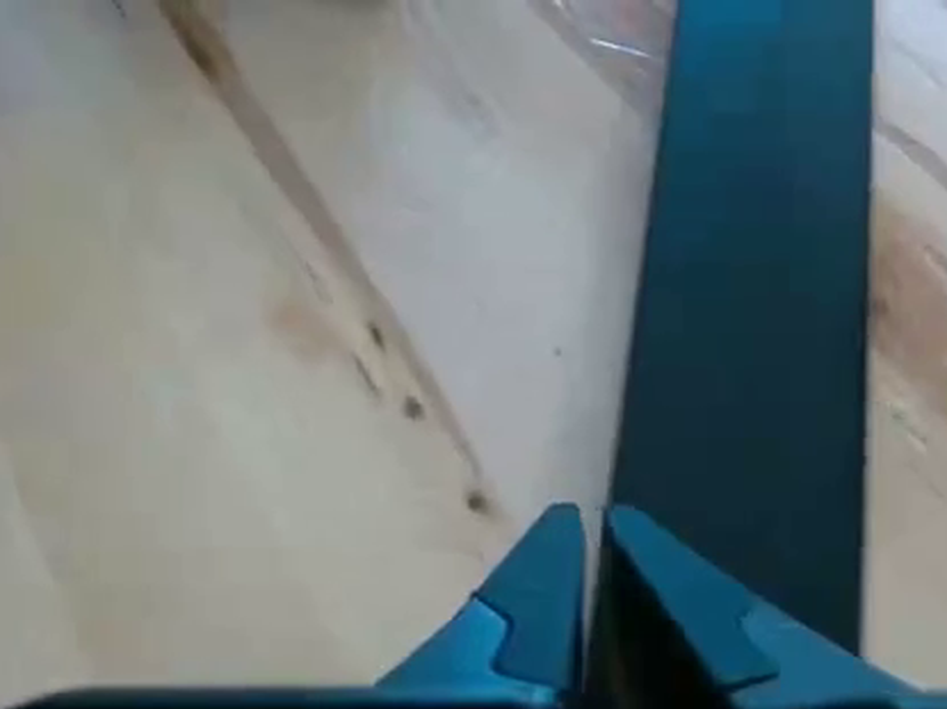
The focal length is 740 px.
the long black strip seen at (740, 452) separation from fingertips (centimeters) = 5.6
